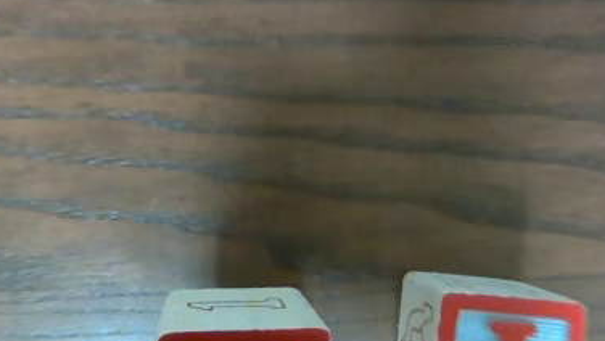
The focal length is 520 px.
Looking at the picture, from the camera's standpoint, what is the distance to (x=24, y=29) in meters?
0.139

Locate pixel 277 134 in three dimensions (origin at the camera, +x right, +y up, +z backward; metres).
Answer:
(-0.007, 0.009, -0.140)

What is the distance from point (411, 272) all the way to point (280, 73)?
0.062 metres

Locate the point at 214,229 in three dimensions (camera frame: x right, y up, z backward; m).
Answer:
(-0.024, -0.016, -0.137)

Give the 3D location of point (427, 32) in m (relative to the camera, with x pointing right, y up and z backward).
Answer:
(0.032, 0.036, -0.144)

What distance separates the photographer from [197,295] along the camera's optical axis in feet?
0.367

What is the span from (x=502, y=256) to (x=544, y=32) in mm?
59

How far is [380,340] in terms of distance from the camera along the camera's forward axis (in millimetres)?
138

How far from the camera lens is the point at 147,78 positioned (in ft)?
0.458

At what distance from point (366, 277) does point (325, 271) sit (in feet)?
0.035

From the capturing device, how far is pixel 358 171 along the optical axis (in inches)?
5.53

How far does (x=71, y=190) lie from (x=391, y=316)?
0.092m

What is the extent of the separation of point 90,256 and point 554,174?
12.4cm

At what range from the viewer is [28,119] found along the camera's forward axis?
0.137 metres

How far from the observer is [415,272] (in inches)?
5.35

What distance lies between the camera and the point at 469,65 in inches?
5.68

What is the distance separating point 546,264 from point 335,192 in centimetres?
5.8

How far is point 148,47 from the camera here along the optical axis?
14.0 cm
